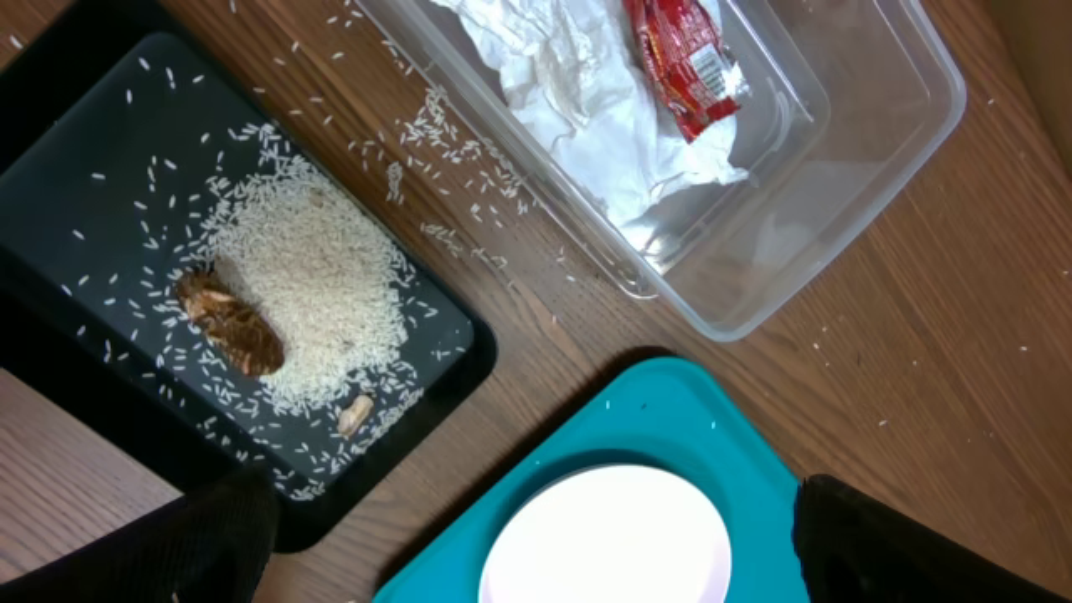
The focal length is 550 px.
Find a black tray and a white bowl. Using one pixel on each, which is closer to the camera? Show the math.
Black tray: at (79, 134), depth ≈ 28.1 cm
White bowl: at (615, 538), depth ≈ 39.3 cm
Comparison: 28.1 < 39.3
Closer: black tray
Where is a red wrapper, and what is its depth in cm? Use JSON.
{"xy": [690, 66], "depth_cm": 31.4}
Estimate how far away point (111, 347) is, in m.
0.304
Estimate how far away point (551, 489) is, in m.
0.365
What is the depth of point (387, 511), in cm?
36.1
